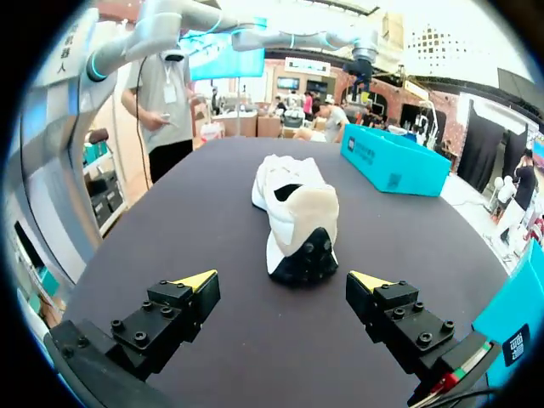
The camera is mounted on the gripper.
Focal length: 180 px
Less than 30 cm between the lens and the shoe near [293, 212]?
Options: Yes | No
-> Yes
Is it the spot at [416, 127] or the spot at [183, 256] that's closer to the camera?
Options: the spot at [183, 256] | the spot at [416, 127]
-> the spot at [183, 256]
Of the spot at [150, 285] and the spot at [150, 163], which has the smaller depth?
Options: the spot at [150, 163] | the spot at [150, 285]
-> the spot at [150, 285]
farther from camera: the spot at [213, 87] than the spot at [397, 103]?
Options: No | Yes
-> No
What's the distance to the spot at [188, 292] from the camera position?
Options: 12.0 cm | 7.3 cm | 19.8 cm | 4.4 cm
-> 7.3 cm
